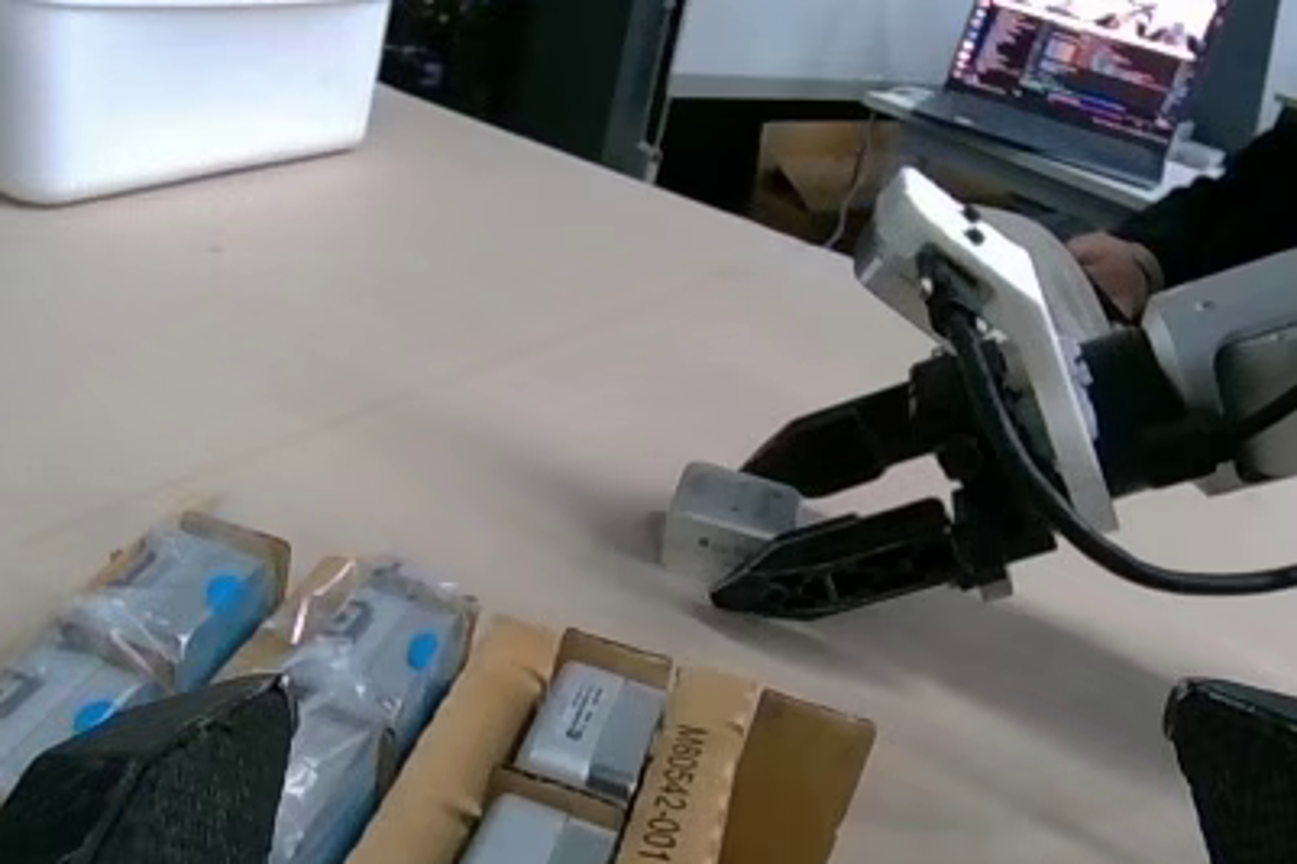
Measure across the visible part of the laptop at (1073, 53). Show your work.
Actual size ≈ 27.0 cm
Opposite edges: (971, 21), (1196, 92)
Apparent size = √((1196 − 971)² + (92 − 21)²) = 236 px
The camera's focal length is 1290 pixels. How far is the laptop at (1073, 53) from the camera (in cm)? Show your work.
Depth = focal length × actual size / apparent size = 1290 × 27.0 / 236 = 147.6 cm
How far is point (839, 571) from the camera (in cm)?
37.0
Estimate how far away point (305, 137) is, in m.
0.689
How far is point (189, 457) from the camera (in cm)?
40.1
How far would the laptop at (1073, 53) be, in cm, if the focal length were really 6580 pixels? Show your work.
Depth = focal length × actual size / apparent size = 6580 × 27.0 / 236 = 752.8 cm
